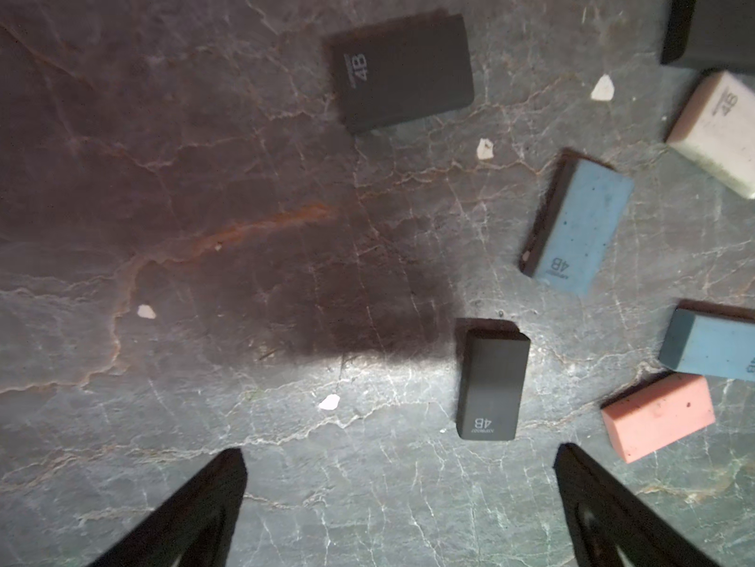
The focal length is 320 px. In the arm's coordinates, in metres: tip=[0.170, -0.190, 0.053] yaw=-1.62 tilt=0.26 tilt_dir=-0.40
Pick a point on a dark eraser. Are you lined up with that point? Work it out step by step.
Dark eraser: at (495, 357)
Going straight down, the gripper lands at: (390, 380)
Error right in the picture ≈ 0.042 m
Error up in the picture ≈ 0.013 m
Picture right, in the arm's axes = (cos(yaw), sin(yaw)) = (cos(-1.62), sin(-1.62)) = (-0.049, -0.999)
Picture up, in the arm's axes = (-sin(yaw), cos(yaw)) = (0.999, -0.049)
Move = error right × picture right + error up × picture up = 0.042 × (-0.049, -0.999) + 0.013 × (0.999, -0.049) = (0.011, -0.043) m
Target = tip + move = (0.170, -0.190) + (0.011, -0.043) = (0.181, -0.233) m
Length of the move = √(0.011² + (-0.043)²) = 0.044 m
Lined up (within 0.02 m)? 0.044 ≥ 0.02, so no
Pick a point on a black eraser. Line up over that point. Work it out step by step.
Black eraser: at (741, 36)
Going straight down, the gripper lands at: (390, 380)
Error right in the picture ≈ 0.122 m
Error up in the picture ≈ 0.123 m
Picture right, in the arm's axes = (cos(yaw), sin(yaw)) = (cos(-1.62), sin(-1.62)) = (-0.049, -0.999)
Picture up, in the arm's axes = (-sin(yaw), cos(yaw)) = (0.999, -0.049)
Move = error right × picture right + error up × picture up = 0.122 × (-0.049, -0.999) + 0.123 × (0.999, -0.049) = (0.117, -0.128) m
Target = tip + move = (0.170, -0.190) + (0.117, -0.128) = (0.287, -0.318) m
Length of the move = √(0.117² + (-0.128)²) = 0.173 m
Lined up already (within 0.02 m)? 0.173 ≥ 0.02, so no
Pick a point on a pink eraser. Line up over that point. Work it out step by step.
Pink eraser: at (668, 410)
Going straight down, the gripper lands at: (390, 380)
Error right in the picture ≈ 0.124 m
Error up in the picture ≈ -0.014 m
Picture right, in the arm's axes = (cos(yaw), sin(yaw)) = (cos(-1.62), sin(-1.62)) = (-0.049, -0.999)
Picture up, in the arm's axes = (-sin(yaw), cos(yaw)) = (0.999, -0.049)
Move = error right × picture right + error up × picture up = 0.124 × (-0.049, -0.999) + (-0.014) × (0.999, -0.049) = (-0.020, -0.123) m
Target = tip + move = (0.170, -0.190) + (-0.020, -0.123) = (0.150, -0.313) m
Length of the move = √((-0.020)² + (-0.123)²) = 0.125 m
Lined up already (within 0.02 m)? 0.125 ≥ 0.02, so no
